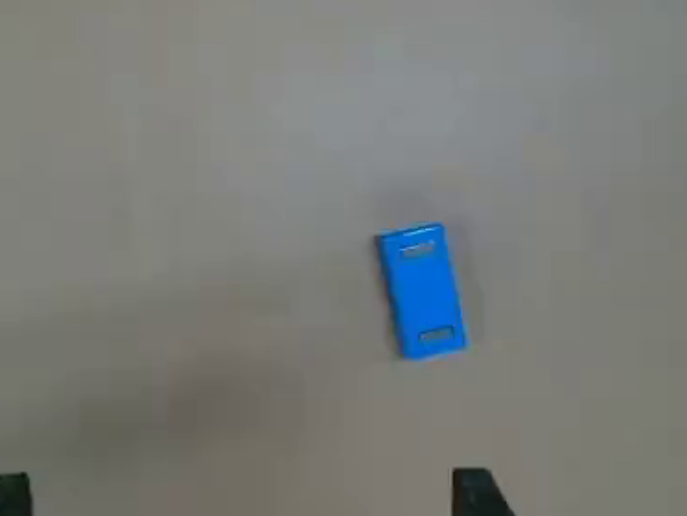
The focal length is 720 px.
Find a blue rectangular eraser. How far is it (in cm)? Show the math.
Pixel: (415, 257)
Endpoints: (409, 230), (435, 354)
Size in pixels = sqrt((435 - 409)**2 + (354 - 230)**2) = 127 px
Physical size ~ 10.8 cm
Distance from the camera = focal length * physical size / size in pixels = 720 * 10.8 / 127 = 61.2 cm
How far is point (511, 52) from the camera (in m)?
0.617
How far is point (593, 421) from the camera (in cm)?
63.4
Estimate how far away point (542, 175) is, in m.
0.622
